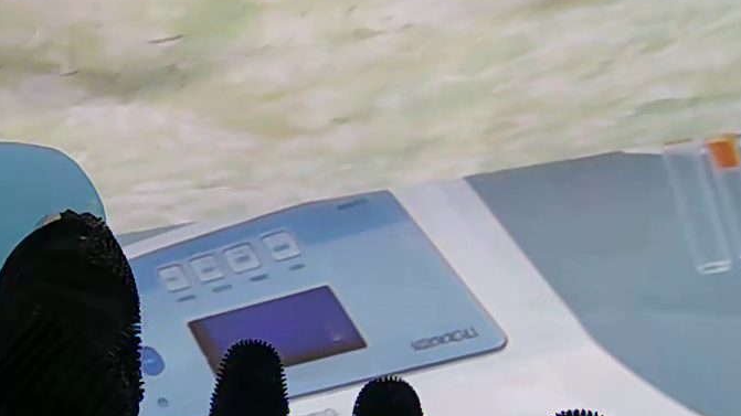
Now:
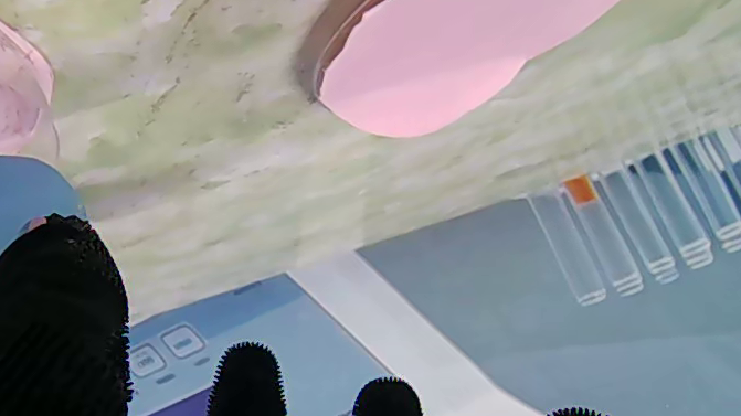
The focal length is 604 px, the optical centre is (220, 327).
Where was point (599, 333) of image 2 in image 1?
[714, 305]
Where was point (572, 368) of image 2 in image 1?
[677, 335]
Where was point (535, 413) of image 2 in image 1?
[627, 373]
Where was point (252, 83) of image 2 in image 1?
out of view
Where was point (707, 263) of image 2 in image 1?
out of view
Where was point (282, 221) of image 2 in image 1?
[415, 103]
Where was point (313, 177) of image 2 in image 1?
[460, 48]
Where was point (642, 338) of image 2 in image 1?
out of view
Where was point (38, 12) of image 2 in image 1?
out of view
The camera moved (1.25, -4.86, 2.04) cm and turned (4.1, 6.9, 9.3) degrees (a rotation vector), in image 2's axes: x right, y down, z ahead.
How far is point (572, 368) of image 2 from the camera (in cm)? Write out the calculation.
In image 1: (677, 335)
Lens distortion: small
With the camera's turn undone = (677, 335) rotated by (-4.1, -6.9, -9.3) degrees = (571, 313)
Parallax in y = 313 - 368 = -55 px
Pixels from centre = 313 - 327 = -14 px
Depth = (focal length · move down - pixels from centre · move ahead) / parallax = (604 · (-4.86) - (-14) · 2.04) / (-55) = (-2935.44 - (-28.56)) / (-55) = -2906.88 / (-55) = 52.9 cm
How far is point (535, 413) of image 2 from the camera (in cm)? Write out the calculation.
In image 1: (627, 373)
Lens distortion: small
With the camera's turn undone = (627, 373) rotated by (-4.1, -6.9, -9.3) degrees = (536, 355)
Parallax in y = 355 - 413 = -58 px
Pixels from centre = 355 - 327 = 28 px
Depth = (focal length · move down - pixels from centre · move ahead) / parallax = (604 · (-4.86) - 28 · 2.04) / (-58) = (-2935.44 - 57.12) / (-58) = -2992.56 / (-58) = 51.6 cm
